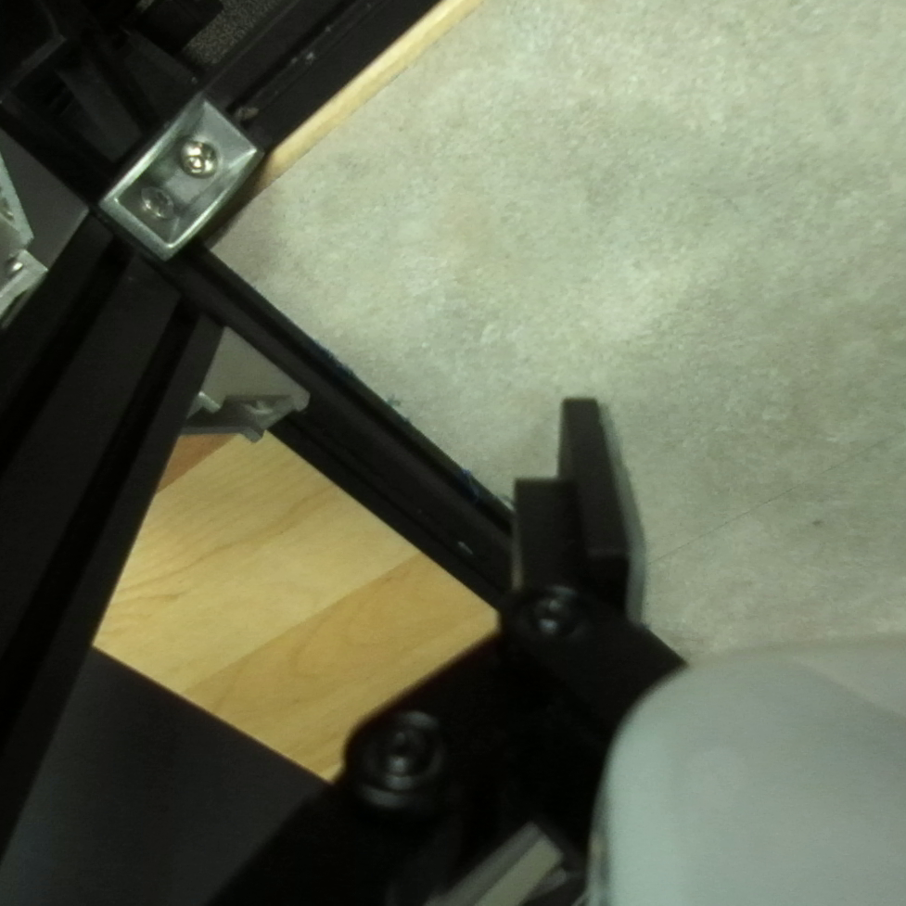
What depth does the camera see the metal bracket near <195, 163> at?
[A] 23.0 cm
[B] 10.8 cm
-> A
Can you estimate how long the metal bracket near <195, 163> is?
[A] 3.4 cm
[B] 5.3 cm
-> A
